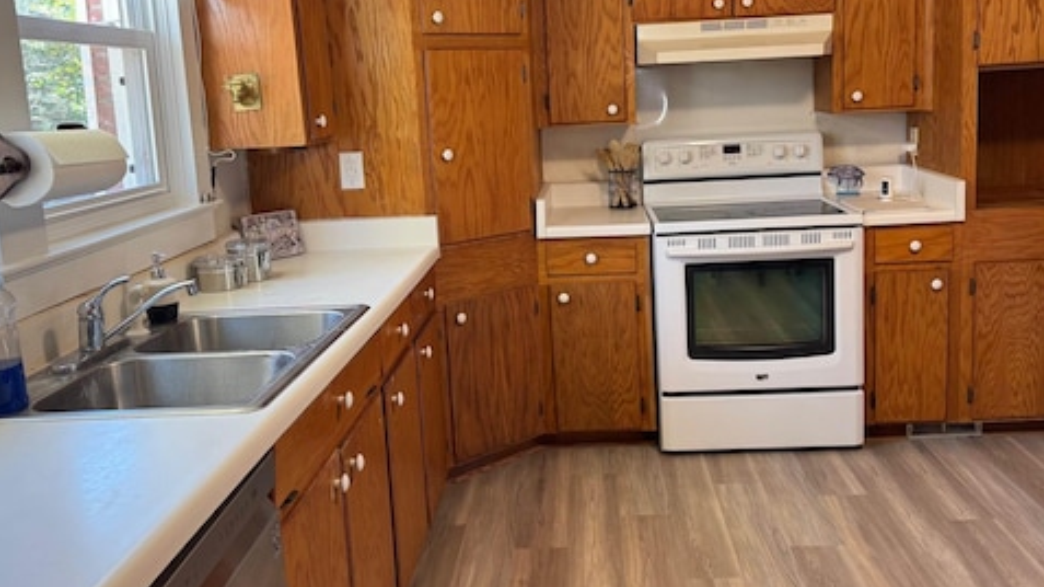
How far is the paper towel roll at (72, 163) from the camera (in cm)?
164.6
